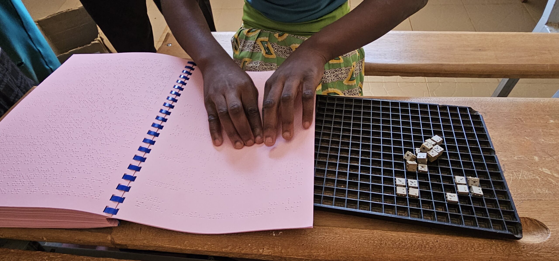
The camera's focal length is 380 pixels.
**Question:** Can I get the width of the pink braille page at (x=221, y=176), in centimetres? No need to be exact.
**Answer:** roughly 23 cm

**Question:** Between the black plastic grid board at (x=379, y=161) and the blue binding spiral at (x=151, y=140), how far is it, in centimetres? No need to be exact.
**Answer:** roughly 33 cm

